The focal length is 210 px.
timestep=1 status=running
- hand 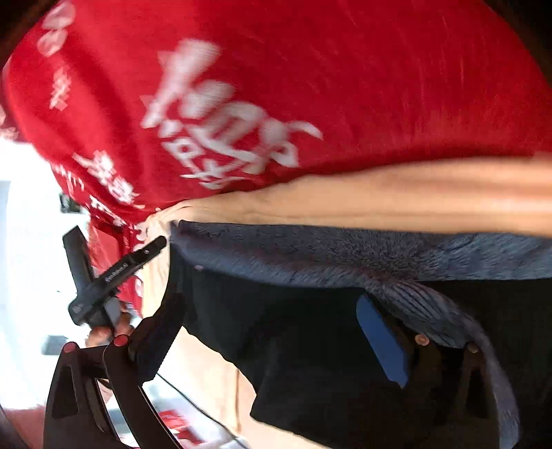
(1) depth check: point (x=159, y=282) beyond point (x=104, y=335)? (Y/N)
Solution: Y
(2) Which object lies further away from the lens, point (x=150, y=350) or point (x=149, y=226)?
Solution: Point (x=149, y=226)
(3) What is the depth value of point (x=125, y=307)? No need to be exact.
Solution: 24 cm
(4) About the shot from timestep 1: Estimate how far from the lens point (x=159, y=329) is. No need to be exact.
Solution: 8 cm
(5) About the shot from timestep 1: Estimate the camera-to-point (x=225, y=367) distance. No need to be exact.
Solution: 27 cm
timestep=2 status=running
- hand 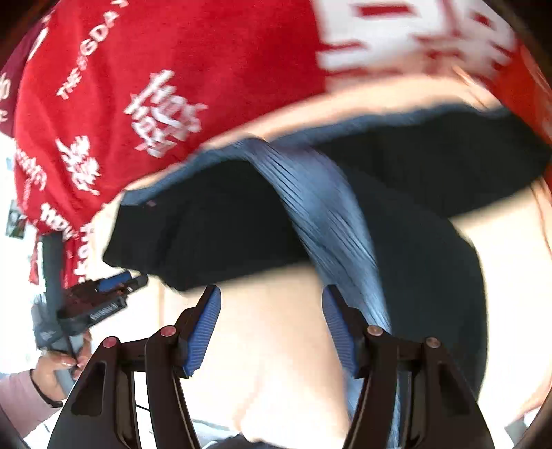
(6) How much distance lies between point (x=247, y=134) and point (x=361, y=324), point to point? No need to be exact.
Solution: 34 cm
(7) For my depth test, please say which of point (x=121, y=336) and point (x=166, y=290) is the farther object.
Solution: Point (x=121, y=336)
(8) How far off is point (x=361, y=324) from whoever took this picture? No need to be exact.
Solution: 8 cm
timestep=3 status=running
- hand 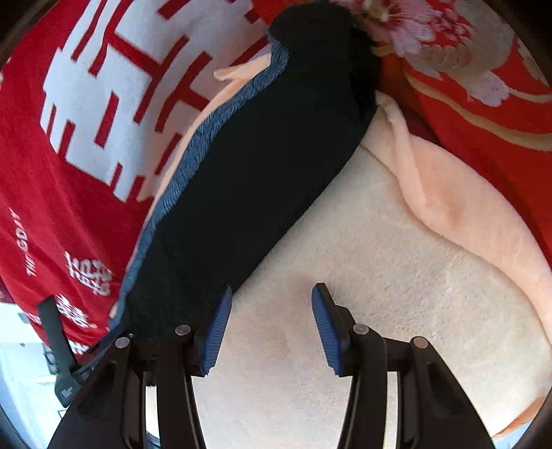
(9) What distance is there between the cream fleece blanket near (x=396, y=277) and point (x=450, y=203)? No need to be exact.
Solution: 5 cm
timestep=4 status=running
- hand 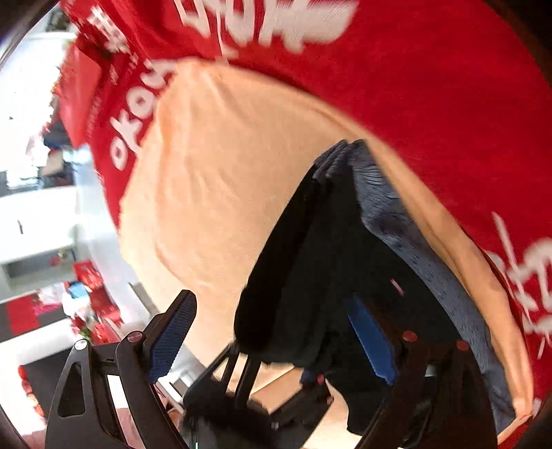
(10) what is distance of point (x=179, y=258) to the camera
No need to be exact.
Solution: 34 cm
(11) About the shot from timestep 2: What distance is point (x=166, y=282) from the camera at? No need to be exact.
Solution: 31 cm
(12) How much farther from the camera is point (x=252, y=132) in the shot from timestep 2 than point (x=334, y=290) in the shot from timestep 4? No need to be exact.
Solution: 14 cm
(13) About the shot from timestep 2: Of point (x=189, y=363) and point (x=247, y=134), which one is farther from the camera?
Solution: Point (x=247, y=134)
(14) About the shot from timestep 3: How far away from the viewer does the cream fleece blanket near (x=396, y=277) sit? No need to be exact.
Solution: 10 cm
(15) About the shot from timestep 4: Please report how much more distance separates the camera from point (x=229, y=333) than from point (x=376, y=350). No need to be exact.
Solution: 23 cm
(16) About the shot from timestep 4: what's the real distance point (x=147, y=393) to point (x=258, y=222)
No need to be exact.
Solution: 22 cm
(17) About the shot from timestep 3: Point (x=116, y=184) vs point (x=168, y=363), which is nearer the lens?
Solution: Point (x=168, y=363)
